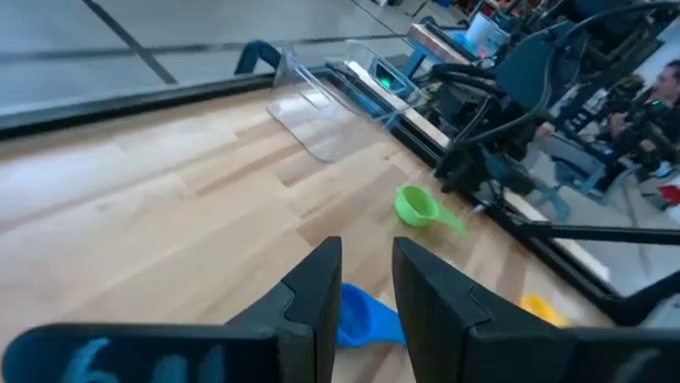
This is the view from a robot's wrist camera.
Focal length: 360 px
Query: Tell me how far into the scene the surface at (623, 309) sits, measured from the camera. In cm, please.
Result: Approx. 63.5 centimeters.
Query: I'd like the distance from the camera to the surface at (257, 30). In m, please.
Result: Approx. 2.889 meters.
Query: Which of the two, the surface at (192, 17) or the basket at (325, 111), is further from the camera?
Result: The surface at (192, 17).
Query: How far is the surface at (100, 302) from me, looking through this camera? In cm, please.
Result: Approx. 28.6 centimeters.
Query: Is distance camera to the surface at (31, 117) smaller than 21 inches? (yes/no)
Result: Yes.
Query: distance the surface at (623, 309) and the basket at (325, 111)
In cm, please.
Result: Approx. 63.0 centimeters.
